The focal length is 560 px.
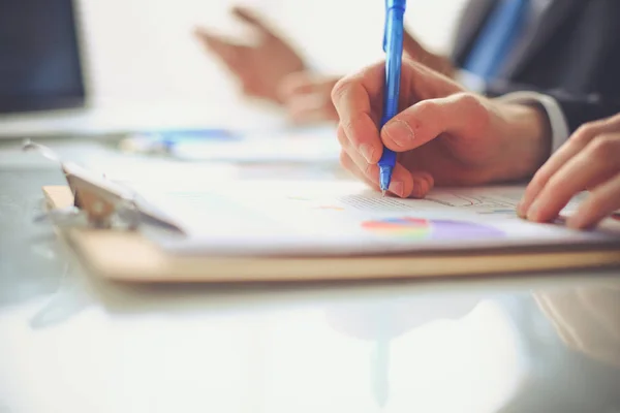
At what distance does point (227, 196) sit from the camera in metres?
0.40

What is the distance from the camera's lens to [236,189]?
0.44 m

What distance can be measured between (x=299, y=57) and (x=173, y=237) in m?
1.07

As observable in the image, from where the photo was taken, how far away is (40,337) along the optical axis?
0.24 meters

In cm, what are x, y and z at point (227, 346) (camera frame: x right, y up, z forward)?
(-3, -6, 24)

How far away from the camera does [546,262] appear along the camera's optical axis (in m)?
0.32

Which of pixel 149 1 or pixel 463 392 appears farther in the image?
pixel 149 1

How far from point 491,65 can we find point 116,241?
3.47ft

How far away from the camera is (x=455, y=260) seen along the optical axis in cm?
30

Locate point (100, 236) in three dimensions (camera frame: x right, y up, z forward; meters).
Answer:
(-0.12, -0.02, 0.31)

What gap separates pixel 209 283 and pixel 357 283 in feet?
0.25

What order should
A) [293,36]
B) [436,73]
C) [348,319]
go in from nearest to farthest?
1. [348,319]
2. [436,73]
3. [293,36]

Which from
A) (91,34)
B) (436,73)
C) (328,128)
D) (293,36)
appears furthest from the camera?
(293,36)

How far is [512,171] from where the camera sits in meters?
0.56

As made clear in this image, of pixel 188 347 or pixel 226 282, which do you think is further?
pixel 226 282

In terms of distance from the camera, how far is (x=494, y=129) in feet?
1.70

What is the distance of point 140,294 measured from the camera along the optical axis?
0.27 meters

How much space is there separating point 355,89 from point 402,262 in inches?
7.4

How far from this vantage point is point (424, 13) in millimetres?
1719

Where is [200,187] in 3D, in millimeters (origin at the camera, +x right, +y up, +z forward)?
(-87, 15, 449)

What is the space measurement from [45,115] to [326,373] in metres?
1.04

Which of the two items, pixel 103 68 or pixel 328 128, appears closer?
pixel 328 128

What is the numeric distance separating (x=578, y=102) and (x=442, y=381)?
51 cm
